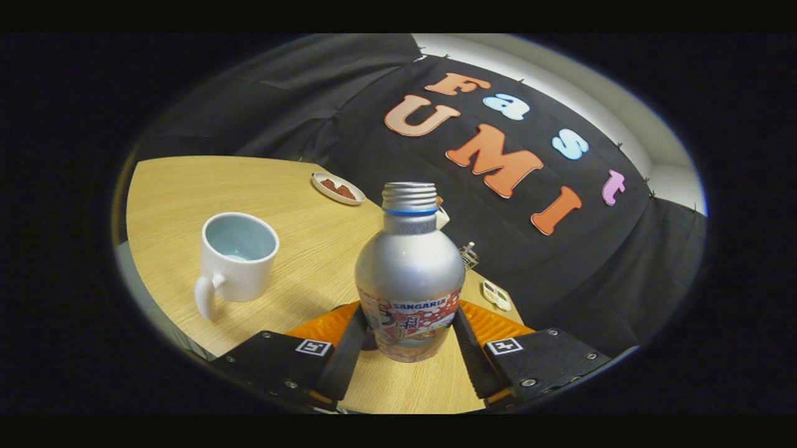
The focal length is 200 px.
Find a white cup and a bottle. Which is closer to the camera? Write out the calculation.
White cup: at (239, 238), depth ≈ 18.8 cm
Bottle: at (411, 266), depth ≈ 9.7 cm
Depths: 9.7 < 18.8
Closer: bottle
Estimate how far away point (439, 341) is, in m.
0.130
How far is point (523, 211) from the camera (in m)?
0.798
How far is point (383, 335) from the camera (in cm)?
11.9
